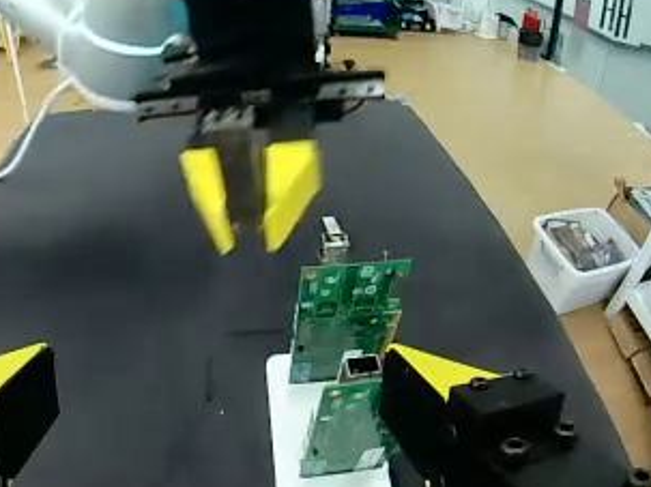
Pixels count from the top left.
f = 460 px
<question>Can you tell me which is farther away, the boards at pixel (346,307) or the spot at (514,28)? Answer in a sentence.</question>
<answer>Seen from the camera, of the boards at pixel (346,307) and the spot at (514,28) the further one is the spot at (514,28).</answer>
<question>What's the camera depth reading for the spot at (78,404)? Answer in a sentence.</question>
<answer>The spot at (78,404) has a depth from the camera of 12.1 inches.</answer>
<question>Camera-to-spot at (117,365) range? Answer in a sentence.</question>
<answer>The range from the camera to the spot at (117,365) is 13.5 inches.</answer>
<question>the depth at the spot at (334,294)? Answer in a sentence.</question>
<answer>From where the picture was taken, the spot at (334,294) is about 10.5 inches away.</answer>
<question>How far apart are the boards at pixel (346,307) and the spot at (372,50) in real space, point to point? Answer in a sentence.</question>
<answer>A straight line from the boards at pixel (346,307) to the spot at (372,50) would be 134.2 inches long.</answer>
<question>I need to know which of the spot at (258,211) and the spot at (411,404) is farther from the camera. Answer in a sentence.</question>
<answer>Seen from the camera, of the spot at (258,211) and the spot at (411,404) the further one is the spot at (258,211).</answer>
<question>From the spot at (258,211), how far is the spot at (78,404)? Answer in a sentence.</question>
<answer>A straight line from the spot at (258,211) to the spot at (78,404) would be 10.2 inches long.</answer>
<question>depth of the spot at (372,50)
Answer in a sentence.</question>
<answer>The camera is separated from the spot at (372,50) by 130.0 inches.</answer>
